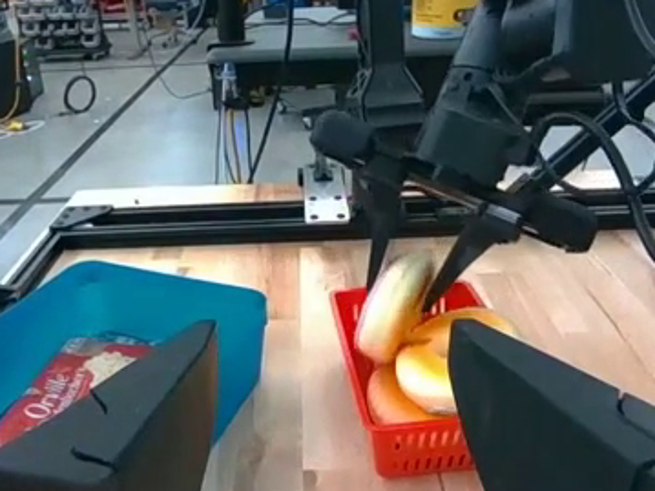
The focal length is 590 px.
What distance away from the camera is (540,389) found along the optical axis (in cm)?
7.9

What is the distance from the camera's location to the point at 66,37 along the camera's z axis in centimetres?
507.8

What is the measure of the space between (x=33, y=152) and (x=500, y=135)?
3.676 meters

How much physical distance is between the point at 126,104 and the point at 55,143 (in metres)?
0.826

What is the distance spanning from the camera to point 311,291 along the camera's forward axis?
577 millimetres

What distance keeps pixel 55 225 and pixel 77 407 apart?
0.672m

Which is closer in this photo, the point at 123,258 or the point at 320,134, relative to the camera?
the point at 320,134

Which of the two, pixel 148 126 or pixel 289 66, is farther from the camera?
pixel 148 126

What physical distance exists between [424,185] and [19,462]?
0.344 metres

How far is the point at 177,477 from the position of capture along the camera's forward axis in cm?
7.8

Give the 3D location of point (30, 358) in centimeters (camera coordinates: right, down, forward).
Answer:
(-23.3, 8.9, 44.7)

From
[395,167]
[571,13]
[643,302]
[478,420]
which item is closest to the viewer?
[478,420]

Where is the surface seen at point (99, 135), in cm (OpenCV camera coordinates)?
(-146.5, -70.2, 367.7)

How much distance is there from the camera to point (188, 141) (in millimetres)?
3548

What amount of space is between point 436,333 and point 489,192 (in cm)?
10.0

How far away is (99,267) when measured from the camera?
1.623 feet

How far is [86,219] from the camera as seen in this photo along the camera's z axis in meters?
0.688

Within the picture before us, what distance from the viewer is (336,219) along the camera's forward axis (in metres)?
0.668

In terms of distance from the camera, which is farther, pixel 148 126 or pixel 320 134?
pixel 148 126

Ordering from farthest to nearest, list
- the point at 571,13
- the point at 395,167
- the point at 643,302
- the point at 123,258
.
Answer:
the point at 123,258
the point at 643,302
the point at 395,167
the point at 571,13

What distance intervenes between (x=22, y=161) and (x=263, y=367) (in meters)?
3.360

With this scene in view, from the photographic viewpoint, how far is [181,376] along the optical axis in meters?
0.079

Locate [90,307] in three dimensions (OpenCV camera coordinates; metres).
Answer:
(-0.208, 0.054, 0.503)
